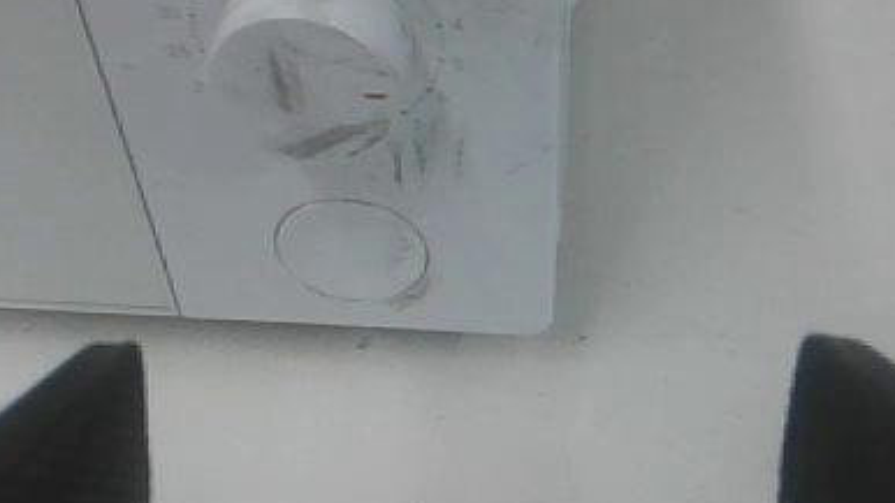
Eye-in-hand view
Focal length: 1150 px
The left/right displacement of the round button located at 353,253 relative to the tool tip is 0.022 m to the left.
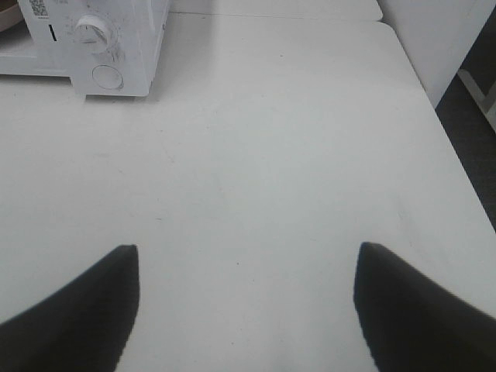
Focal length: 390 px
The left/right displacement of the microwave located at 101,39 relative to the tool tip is 0.151 m to the left.
